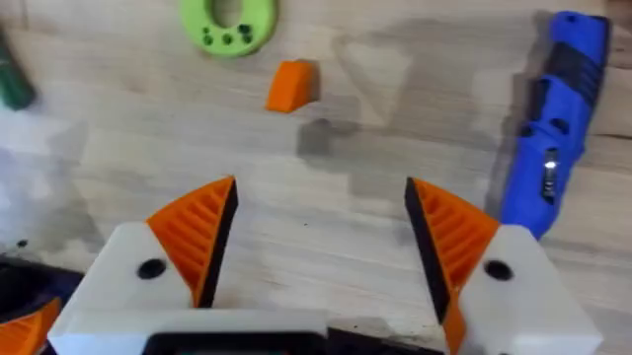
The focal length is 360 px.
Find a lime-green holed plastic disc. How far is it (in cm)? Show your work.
Location: (235, 40)
Endpoints: (186, 28), (274, 28)
Size in the image = 274 − 186 = 88 px
Actual size ≈ 8.3 cm
Depth = focal length × actual size / size in the image = 360 × 8.3 / 88 = 34.0 cm
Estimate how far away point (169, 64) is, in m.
0.369
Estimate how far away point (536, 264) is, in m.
0.121
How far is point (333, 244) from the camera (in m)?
0.404
